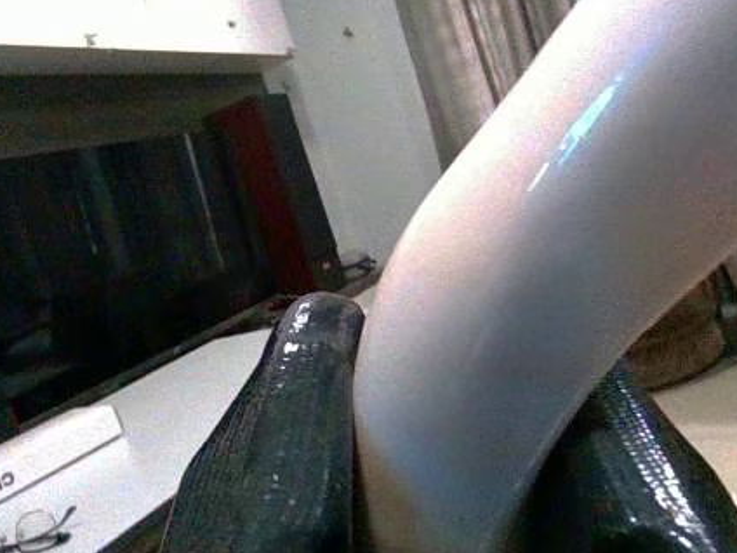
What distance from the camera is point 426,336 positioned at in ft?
0.208

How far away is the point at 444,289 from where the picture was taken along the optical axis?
62 mm

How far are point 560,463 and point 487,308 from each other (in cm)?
1.6

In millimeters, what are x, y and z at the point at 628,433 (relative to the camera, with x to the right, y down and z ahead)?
(23, 14, 63)

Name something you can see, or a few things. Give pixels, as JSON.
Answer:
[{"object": "white grip", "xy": [630, 174]}]

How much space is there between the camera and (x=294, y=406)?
6.4 cm

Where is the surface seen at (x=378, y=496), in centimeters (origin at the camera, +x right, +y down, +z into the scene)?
(0.1, 2.1, 6.7)

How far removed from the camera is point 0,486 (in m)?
1.050

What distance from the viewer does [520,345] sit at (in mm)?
60

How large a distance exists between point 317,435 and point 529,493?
2.1 centimetres

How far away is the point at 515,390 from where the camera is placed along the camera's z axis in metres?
0.061

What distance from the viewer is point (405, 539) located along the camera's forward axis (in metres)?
0.068

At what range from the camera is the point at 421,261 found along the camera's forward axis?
0.213ft
